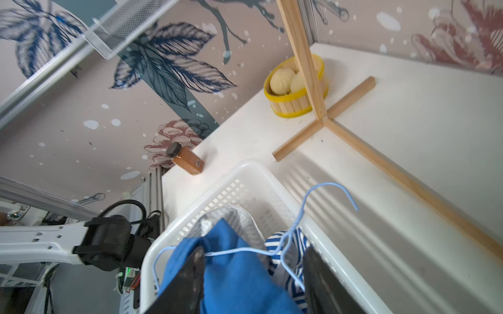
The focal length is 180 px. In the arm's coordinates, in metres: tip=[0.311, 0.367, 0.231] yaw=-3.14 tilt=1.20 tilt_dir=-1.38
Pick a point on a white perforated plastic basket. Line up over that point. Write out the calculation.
White perforated plastic basket: at (250, 188)
Where the gripper would land: (322, 291)
Gap right in the picture: about -0.088 m
Gap up in the picture: about 0.148 m
Picture right, in the arm's axes = (cos(yaw), sin(yaw)) = (cos(-3.14), sin(-3.14)) = (-1.000, -0.002)
Picture up, in the arm's axes = (-sin(yaw), cos(yaw)) = (0.002, -1.000)
Move = gap right * picture right + gap up * picture up = -0.088 * (-1.000, -0.002) + 0.148 * (0.002, -1.000) = (0.088, -0.148) m
Target = tip + move = (0.311, 0.367) + (0.088, -0.148) = (0.399, 0.219) m
Distance to move = sqrt(0.088^2 + (-0.148)^2) = 0.172 m
Lined up to begin with (within 0.02 m)? 0.172 >= 0.02, so no
